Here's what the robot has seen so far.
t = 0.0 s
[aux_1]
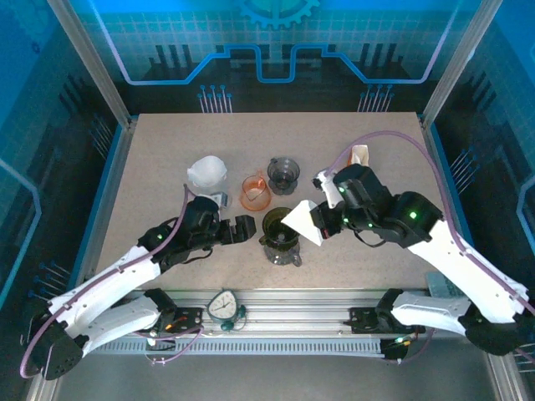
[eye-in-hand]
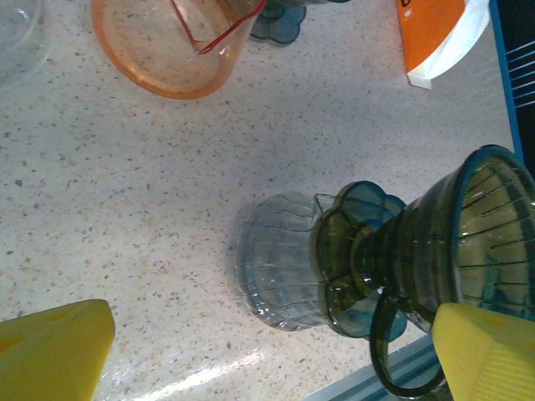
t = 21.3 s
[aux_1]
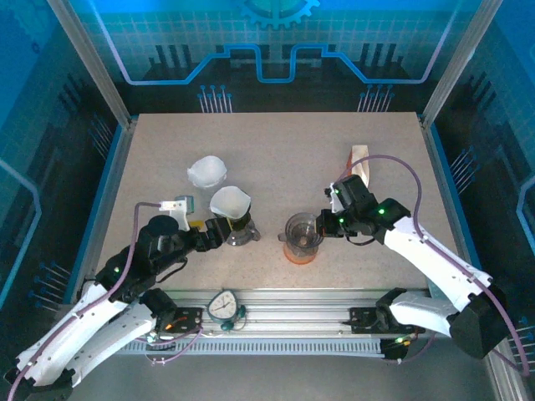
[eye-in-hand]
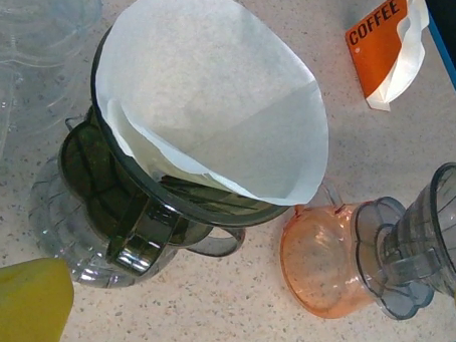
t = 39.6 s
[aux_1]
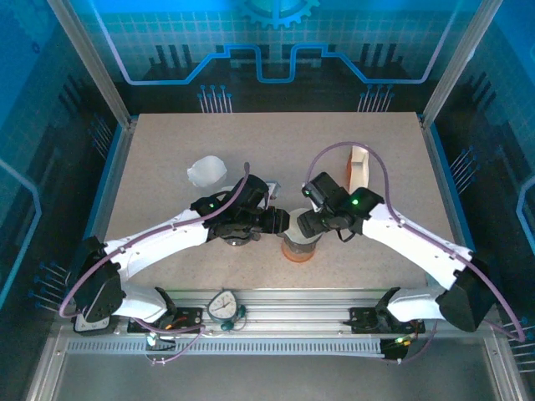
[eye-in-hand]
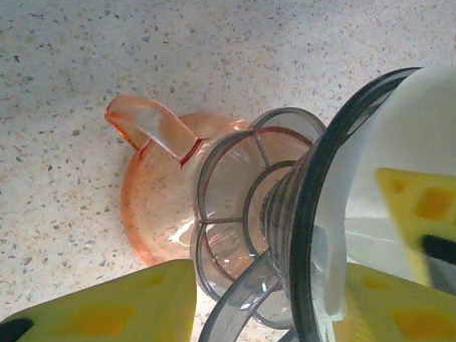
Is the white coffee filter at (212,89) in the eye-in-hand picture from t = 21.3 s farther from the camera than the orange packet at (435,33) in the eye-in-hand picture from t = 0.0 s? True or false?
False
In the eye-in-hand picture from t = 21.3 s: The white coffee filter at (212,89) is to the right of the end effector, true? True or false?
False
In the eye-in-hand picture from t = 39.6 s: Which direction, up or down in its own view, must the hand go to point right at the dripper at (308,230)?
Up
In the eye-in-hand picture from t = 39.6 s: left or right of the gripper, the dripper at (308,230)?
Right
